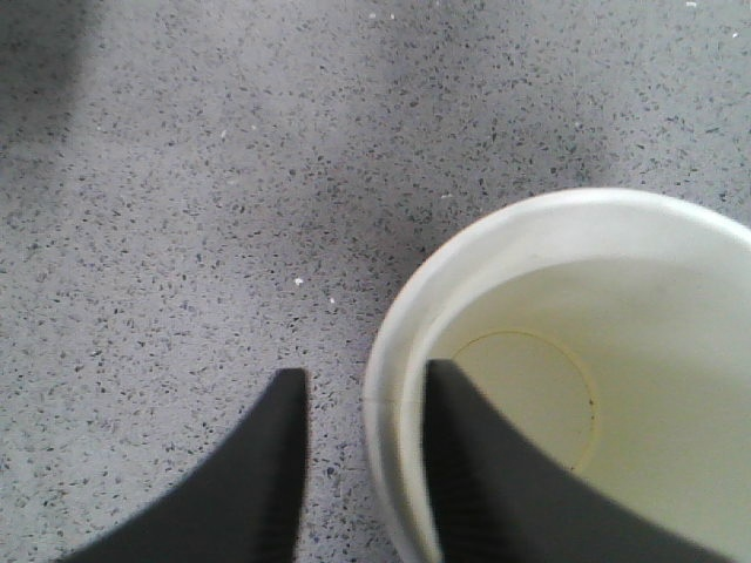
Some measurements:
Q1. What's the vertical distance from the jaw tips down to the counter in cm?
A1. 11.8 cm

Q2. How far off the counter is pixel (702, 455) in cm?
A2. 8.4 cm

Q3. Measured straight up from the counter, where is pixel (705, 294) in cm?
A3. 11.2 cm

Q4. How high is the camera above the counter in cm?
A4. 24.2 cm

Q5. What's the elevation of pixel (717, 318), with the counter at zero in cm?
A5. 11.0 cm

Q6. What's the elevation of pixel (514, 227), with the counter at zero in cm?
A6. 12.6 cm

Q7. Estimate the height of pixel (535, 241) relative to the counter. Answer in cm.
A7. 11.6 cm

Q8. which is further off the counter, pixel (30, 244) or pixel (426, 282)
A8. pixel (426, 282)

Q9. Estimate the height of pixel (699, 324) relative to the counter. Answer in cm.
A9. 10.3 cm

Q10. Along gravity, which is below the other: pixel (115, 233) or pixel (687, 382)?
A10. pixel (115, 233)

